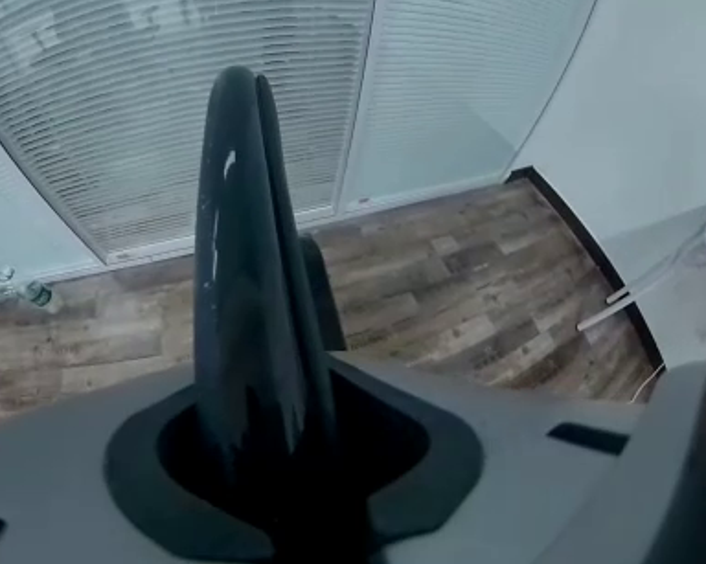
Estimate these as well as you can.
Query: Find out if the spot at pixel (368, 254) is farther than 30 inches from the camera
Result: yep
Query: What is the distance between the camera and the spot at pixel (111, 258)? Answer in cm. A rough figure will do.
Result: around 96 centimeters
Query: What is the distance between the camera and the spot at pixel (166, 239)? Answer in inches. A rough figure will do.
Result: around 41 inches
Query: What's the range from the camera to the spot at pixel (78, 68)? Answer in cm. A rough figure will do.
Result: around 33 centimeters
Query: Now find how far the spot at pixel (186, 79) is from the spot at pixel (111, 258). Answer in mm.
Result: around 917 millimeters
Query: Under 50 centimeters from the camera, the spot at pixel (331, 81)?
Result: nope
